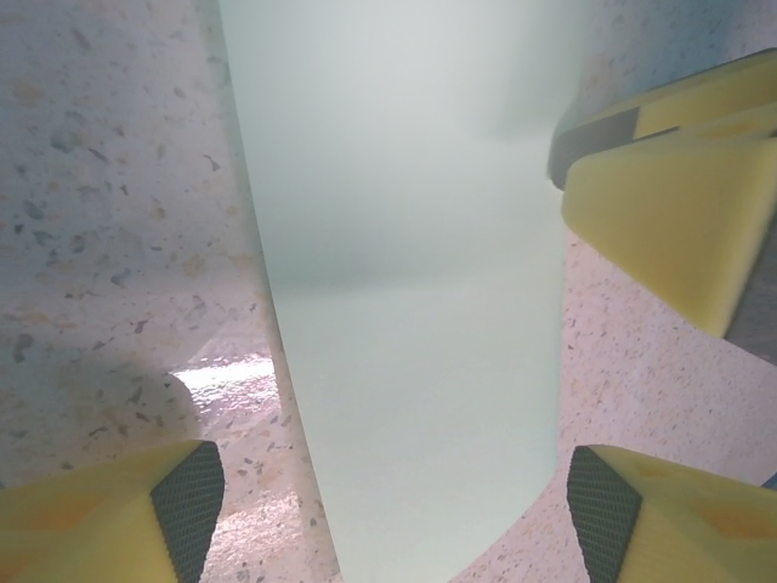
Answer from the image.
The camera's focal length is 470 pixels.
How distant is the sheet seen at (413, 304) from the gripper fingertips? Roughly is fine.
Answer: 4 centimetres
